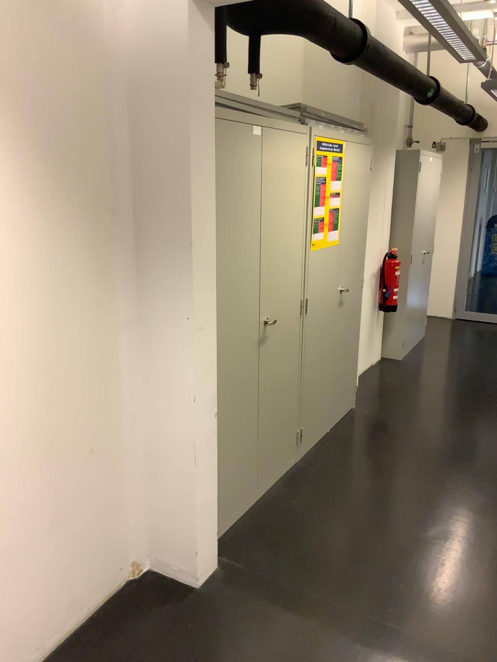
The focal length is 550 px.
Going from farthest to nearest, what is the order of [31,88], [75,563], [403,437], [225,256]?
[403,437] → [225,256] → [75,563] → [31,88]

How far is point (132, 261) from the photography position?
2.07 m

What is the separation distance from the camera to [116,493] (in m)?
2.21

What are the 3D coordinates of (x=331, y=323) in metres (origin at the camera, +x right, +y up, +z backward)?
(0.53, 0.00, -3.51)

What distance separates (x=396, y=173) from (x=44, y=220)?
145 inches

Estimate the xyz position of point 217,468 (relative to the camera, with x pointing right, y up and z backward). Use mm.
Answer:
(-135, -650, -2480)

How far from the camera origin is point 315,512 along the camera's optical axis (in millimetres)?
2777

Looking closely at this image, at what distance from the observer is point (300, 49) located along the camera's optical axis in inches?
145

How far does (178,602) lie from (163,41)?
2.07m

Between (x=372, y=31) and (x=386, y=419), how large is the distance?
284 cm

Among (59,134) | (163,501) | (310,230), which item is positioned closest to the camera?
(59,134)

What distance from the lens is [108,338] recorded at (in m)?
2.05

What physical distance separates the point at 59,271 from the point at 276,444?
1710 mm

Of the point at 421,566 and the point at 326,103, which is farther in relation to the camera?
the point at 326,103

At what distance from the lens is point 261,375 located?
2791 millimetres

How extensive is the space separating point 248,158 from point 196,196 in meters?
0.54

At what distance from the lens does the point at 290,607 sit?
2143 mm

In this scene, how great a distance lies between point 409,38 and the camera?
404cm

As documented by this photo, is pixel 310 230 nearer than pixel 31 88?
No

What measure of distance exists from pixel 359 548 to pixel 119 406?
50.2 inches

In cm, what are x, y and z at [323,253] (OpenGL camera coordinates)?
(45, 41, -323)

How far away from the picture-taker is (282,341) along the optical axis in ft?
9.63

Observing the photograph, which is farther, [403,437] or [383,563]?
[403,437]
